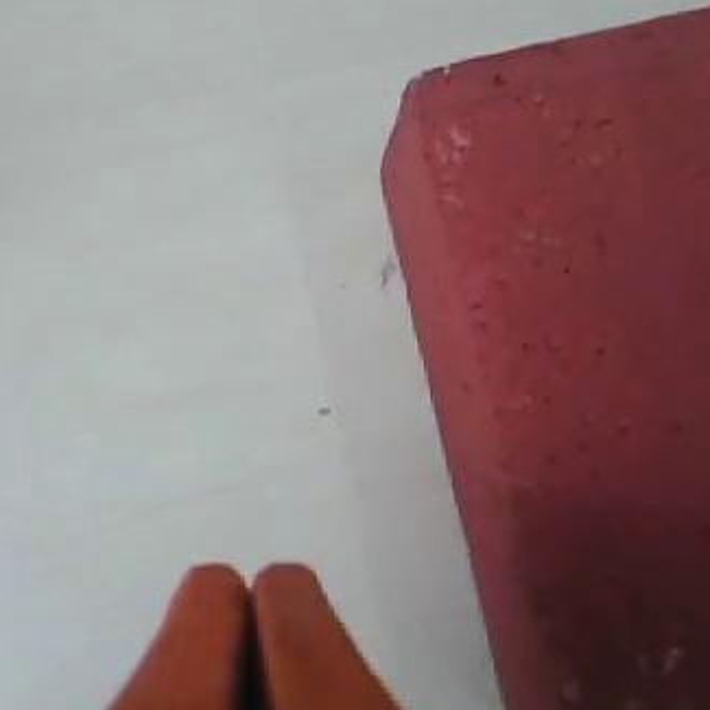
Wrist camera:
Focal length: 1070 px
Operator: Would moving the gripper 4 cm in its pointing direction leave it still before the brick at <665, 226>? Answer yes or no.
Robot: Yes
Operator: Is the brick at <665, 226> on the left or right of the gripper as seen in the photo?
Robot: Right
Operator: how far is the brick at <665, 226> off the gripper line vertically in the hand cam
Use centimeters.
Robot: 2.9 cm up
